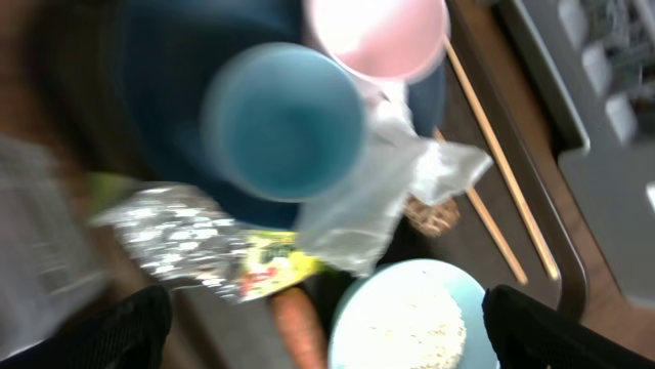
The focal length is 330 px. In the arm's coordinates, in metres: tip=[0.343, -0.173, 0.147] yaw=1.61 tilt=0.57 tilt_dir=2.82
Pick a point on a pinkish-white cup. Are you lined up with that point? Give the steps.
Pinkish-white cup: pixel (383, 36)
Going straight down, the gripper lands at: (286, 251)
Offset right in the image ≈ 0.047 m
Offset up in the image ≈ 0.126 m
Image right, in the arm's axes = (cos(yaw), sin(yaw)) = (cos(1.61), sin(1.61)) = (-0.039, 0.999)
Image up, in the arm's axes = (-sin(yaw), cos(yaw)) = (-0.999, -0.039)
Move = offset right × image right + offset up × image up = 0.047 × (-0.039, 0.999) + 0.126 × (-0.999, -0.039) = (-0.128, 0.042) m
New position = tip + move = (0.343, -0.173) + (-0.128, 0.042) = (0.215, -0.131) m
Length of the move = √((-0.128)² + 0.042²) = 0.135 m
Lined up (within 0.02 m)? 0.135 ≥ 0.02, so no
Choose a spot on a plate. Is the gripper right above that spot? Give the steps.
Plate: pixel (405, 273)
Going straight down, the gripper lands at: (286, 251)
Offset right in the image ≈ 0.083 m
Offset up in the image ≈ -0.015 m
Image right, in the arm's axes = (cos(yaw), sin(yaw)) = (cos(1.61), sin(1.61)) = (-0.039, 0.999)
Image up, in the arm's axes = (-sin(yaw), cos(yaw)) = (-0.999, -0.039)
Move = offset right × image right + offset up × image up = 0.083 × (-0.039, 0.999) + (-0.015) × (-0.999, -0.039) = (0.012, 0.084) m
New position = tip + move = (0.343, -0.173) + (0.012, 0.084) = (0.355, -0.089) m
Length of the move = √(0.012² + 0.084²) = 0.085 m
Lined up (within 0.02 m)? 0.085 ≥ 0.02, so no
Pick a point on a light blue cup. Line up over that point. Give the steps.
Light blue cup: pixel (282, 112)
Going straight down, the gripper lands at: (286, 251)
Offset right in the image ≈ -0.008 m
Offset up in the image ≈ 0.076 m
Image right, in the arm's axes = (cos(yaw), sin(yaw)) = (cos(1.61), sin(1.61)) = (-0.039, 0.999)
Image up, in the arm's axes = (-sin(yaw), cos(yaw)) = (-0.999, -0.039)
Move = offset right × image right + offset up × image up = -0.008 × (-0.039, 0.999) + 0.076 × (-0.999, -0.039) = (-0.076, -0.011) m
New position = tip + move = (0.343, -0.173) + (-0.076, -0.011) = (0.267, -0.184) m
Length of the move = √((-0.076)² + (-0.011)²) = 0.077 m
Lined up already (within 0.02 m)? 0.077 ≥ 0.02, so no
